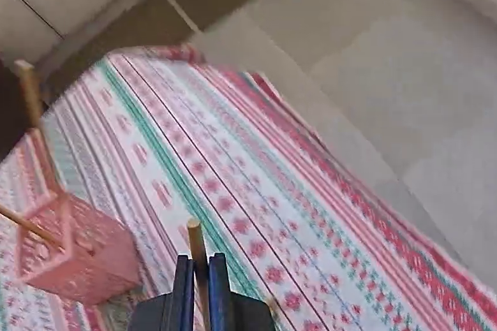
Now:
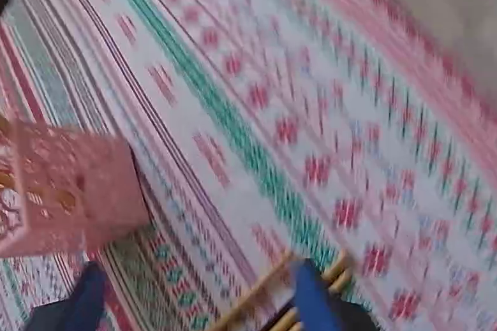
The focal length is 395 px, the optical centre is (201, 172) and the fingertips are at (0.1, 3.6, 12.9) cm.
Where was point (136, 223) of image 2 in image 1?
[130, 283]
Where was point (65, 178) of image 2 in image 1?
[91, 240]
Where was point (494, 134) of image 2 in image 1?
[369, 222]
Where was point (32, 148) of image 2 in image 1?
[75, 212]
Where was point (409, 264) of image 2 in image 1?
[313, 304]
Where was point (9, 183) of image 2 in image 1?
[47, 236]
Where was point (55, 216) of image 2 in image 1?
[81, 262]
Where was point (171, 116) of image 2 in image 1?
[165, 215]
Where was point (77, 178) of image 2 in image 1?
[98, 242]
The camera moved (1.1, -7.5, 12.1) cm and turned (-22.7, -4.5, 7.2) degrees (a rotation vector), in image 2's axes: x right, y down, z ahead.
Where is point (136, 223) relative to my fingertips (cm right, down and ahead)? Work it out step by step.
In image 1: (130, 283)
Lens distortion: small
With the camera's turn undone = (130, 283) rotated by (22.7, 4.5, -7.2) degrees = (168, 129)
Disparity in y = 129 - 223 = -94 px
Pixels from centre = 129 - 172 = -43 px
Depth = (focal length * move down - pixels from centre * move ahead) / disparity = (395 * (-7.5) - (-43) * 12.1) / (-94) = (-2962.5 - (-520.3)) / (-94) = -2442.2 / (-94) = 26.0 cm
Right of the camera = (x - centre x) * depth / focal length = (136 - 201) * 26.0 / 395 = -4.3 cm
Down from the camera = (y - centre y) * depth / focal length = (223 - 172) * 26.0 / 395 = 3.4 cm
From the fingertips = (right, down, depth) - fingertips = (-4.3, 3.4, 26.0) - (0.1, 3.6, 12.9) = (-4.4, -0.2, 13.1) cm
Between the fingers? no
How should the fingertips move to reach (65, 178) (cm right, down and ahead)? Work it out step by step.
In image 1: (91, 240)
Lens distortion: small
With the camera's turn undone = (91, 240) rotated by (22.7, 4.5, -7.2) degrees = (123, 93)
Disparity in y = 93 - 178 = -85 px
Pixels from centre = 93 - 172 = -79 px
Depth = (focal length * move down - pixels from centre * move ahead) / disparity = (395 * (-7.5) - (-79) * 12.1) / (-85) = (-2962.5 - (-955.9)) / (-85) = -2006.6 / (-85) = 23.6 cm
Right of the camera ~ -8.4 cm
Down from the camera ~ 0.4 cm
From the fingertips = (right, down, depth) - fingertips = (-8.4, 0.4, 23.6) - (0.1, 3.6, 12.9) = (-8.5, -3.2, 10.7) cm
Between the fingers? no
